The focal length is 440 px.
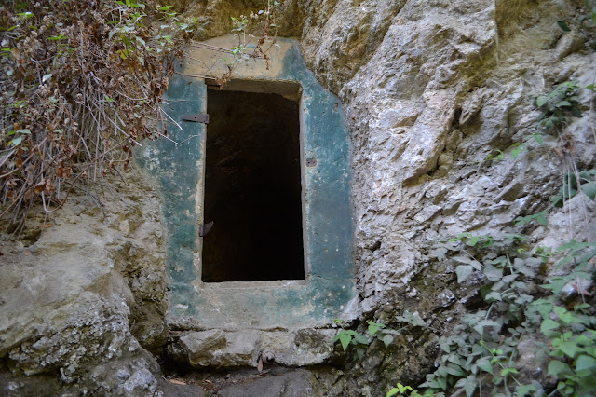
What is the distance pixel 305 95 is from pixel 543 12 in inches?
70.4

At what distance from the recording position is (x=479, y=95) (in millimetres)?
2805

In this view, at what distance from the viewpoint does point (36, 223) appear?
8.04ft

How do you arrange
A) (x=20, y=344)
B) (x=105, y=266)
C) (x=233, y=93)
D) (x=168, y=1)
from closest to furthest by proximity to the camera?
(x=20, y=344) → (x=105, y=266) → (x=168, y=1) → (x=233, y=93)

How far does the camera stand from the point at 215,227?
261 inches

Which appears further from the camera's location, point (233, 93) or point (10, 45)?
point (233, 93)

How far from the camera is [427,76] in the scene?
300 centimetres

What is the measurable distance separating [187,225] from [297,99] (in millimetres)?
1512

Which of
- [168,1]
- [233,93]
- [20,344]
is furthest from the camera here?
[233,93]

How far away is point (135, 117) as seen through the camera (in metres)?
2.72

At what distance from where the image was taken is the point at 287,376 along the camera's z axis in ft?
8.78

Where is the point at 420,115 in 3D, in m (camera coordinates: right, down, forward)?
(0.83, -0.57, 2.97)

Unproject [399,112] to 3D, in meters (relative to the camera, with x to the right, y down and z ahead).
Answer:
(0.71, -0.60, 3.05)

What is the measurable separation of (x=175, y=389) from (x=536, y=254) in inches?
81.2

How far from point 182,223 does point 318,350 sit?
4.30 feet

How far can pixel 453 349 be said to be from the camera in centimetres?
229

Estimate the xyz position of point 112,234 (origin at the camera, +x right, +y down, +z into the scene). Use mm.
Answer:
(-1154, 223, 2719)

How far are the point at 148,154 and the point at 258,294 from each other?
1312 millimetres

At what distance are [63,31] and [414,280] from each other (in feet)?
8.21

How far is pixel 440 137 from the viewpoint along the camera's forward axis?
9.34ft

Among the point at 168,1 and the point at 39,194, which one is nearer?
the point at 39,194

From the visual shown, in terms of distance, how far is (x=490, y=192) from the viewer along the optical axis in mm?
2600

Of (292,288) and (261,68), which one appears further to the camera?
(261,68)
